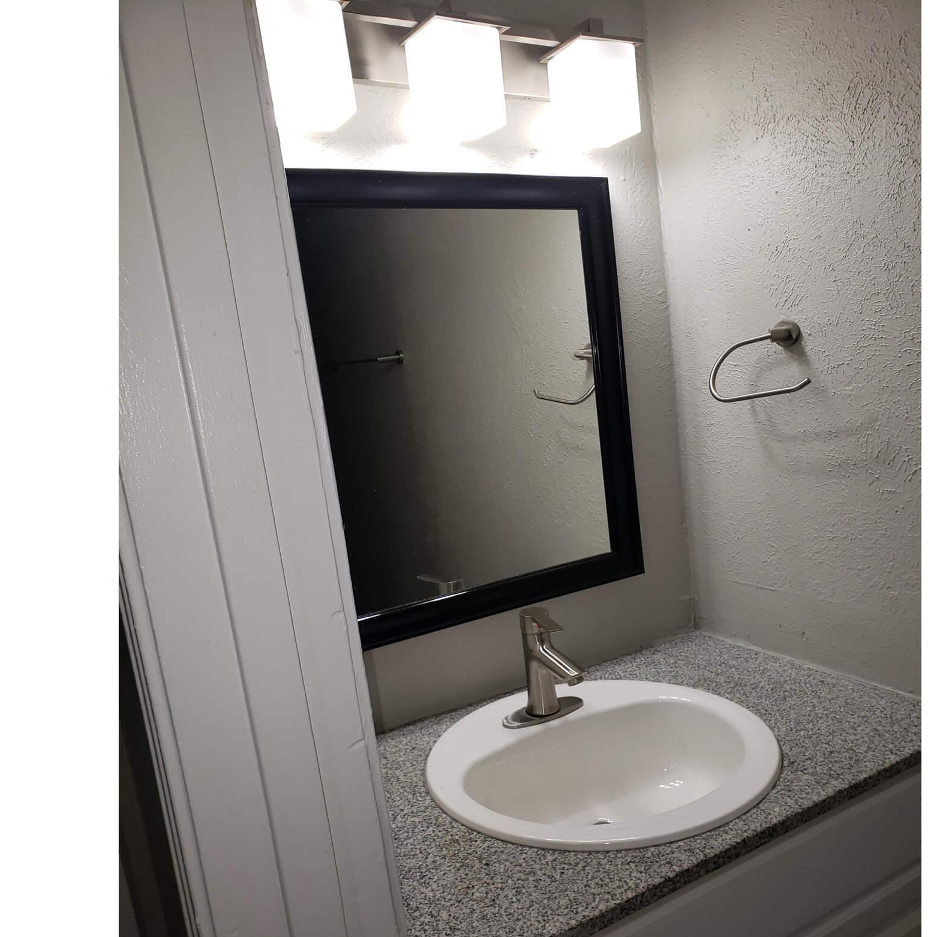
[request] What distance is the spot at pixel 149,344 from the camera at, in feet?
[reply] 3 feet
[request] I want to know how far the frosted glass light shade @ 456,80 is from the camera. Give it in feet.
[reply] 5 feet
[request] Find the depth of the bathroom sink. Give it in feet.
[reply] 5 feet
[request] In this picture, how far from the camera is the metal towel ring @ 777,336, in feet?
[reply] 5 feet
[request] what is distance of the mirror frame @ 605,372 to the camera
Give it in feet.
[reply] 5 feet
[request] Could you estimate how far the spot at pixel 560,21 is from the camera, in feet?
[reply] 5 feet
